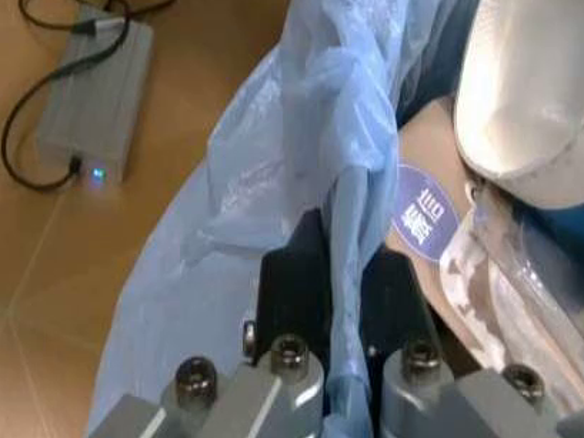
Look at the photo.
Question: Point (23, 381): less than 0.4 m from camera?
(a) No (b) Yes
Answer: (a) No

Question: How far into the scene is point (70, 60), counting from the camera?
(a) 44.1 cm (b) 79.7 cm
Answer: (b) 79.7 cm

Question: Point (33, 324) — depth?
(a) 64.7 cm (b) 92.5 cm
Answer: (a) 64.7 cm

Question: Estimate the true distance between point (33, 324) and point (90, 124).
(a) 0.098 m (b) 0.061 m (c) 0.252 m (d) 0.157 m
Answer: (c) 0.252 m

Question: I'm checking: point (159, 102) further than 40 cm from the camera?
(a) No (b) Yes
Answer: (b) Yes

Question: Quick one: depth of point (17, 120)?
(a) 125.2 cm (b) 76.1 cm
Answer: (b) 76.1 cm

